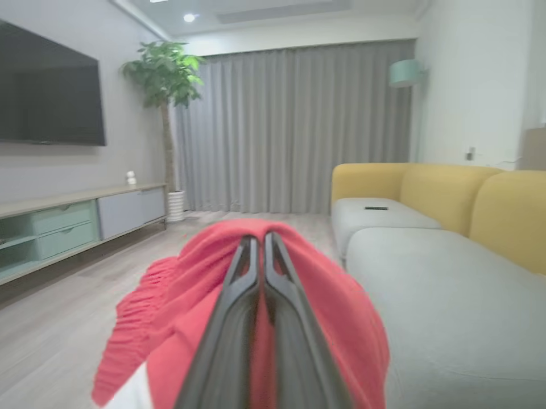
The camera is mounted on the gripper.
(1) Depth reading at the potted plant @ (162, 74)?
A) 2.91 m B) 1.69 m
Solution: A)
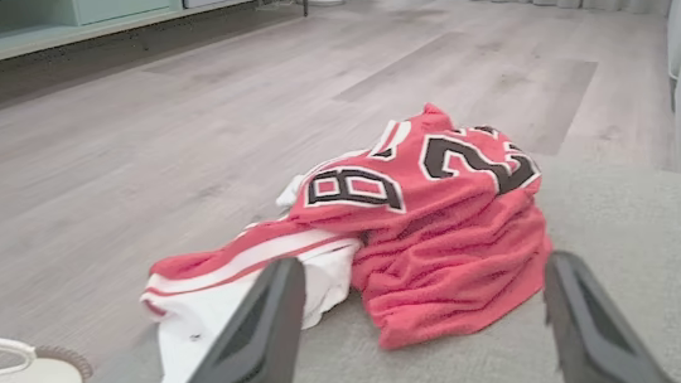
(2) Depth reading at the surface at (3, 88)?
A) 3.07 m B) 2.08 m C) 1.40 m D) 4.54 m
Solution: B)
